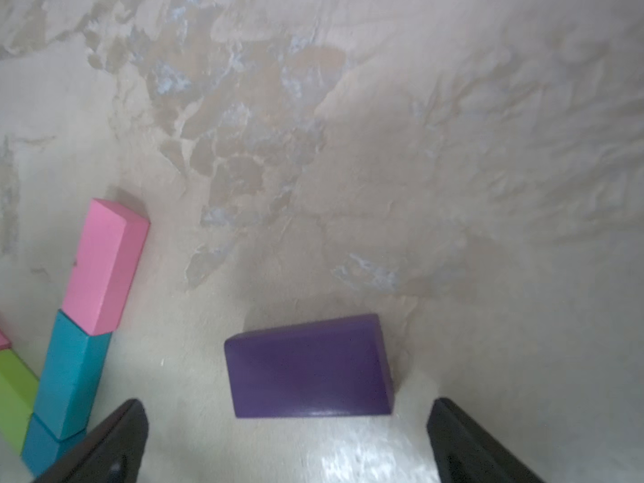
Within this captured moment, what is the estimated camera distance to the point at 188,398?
5.55 inches

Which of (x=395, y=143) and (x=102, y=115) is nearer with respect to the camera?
(x=395, y=143)

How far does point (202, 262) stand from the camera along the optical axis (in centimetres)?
14.1

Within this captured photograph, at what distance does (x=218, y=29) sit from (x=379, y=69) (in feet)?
0.268

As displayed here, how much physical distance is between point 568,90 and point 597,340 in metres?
0.071

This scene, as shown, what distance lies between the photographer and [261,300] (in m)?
0.132

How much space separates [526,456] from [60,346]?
0.696ft

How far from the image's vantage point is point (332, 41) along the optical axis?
0.126 metres

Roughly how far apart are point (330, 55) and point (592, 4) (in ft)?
0.268

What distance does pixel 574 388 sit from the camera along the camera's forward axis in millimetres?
100

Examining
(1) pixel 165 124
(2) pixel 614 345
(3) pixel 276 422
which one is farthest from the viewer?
(1) pixel 165 124

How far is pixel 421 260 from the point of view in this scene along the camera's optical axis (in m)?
0.114

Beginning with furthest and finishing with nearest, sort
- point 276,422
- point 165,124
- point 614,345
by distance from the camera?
point 165,124 > point 276,422 > point 614,345

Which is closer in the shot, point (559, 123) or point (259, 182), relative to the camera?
point (559, 123)

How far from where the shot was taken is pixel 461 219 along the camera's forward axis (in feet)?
0.364

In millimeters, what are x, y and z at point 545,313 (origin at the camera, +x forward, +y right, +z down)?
(104, 69, 21)

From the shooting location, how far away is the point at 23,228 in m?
0.183

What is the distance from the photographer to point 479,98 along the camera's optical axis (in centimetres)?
11.1

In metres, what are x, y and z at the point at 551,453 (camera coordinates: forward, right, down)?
(0.101, 0.070, 0.061)

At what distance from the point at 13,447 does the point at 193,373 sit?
0.444 ft

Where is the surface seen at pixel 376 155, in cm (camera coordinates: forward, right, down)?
(12.0, 2.0, -3.1)

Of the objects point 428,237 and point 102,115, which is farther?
point 102,115
